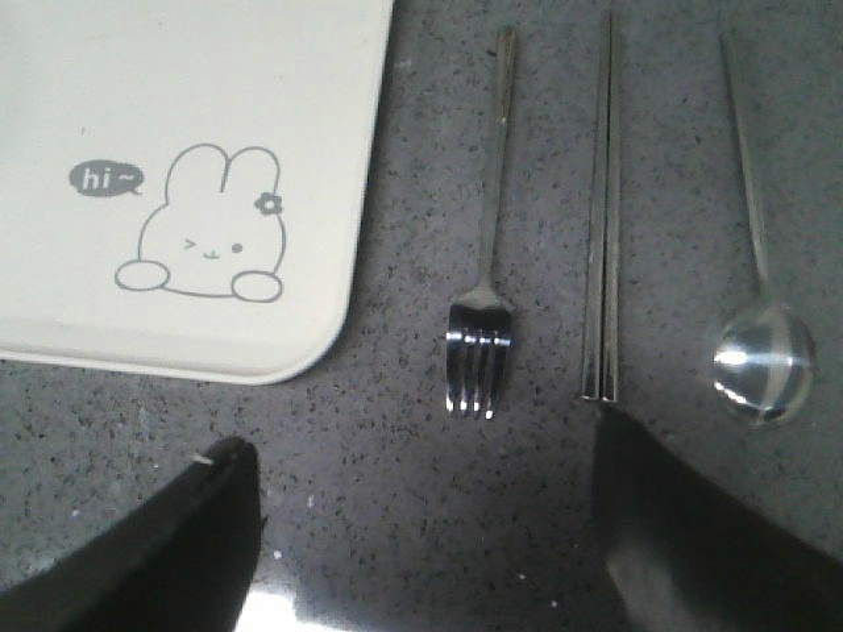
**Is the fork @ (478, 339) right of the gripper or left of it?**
Right.

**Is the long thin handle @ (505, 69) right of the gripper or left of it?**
Right.

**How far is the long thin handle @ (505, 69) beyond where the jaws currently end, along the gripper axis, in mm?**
218 millimeters.

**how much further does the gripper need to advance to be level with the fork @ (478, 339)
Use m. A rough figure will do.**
0.13 meters.

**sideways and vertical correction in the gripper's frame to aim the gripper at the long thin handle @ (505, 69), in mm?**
35 millimeters right / 66 millimeters up.

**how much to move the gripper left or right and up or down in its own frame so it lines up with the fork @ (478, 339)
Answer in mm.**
20 millimeters right / 31 millimeters down.

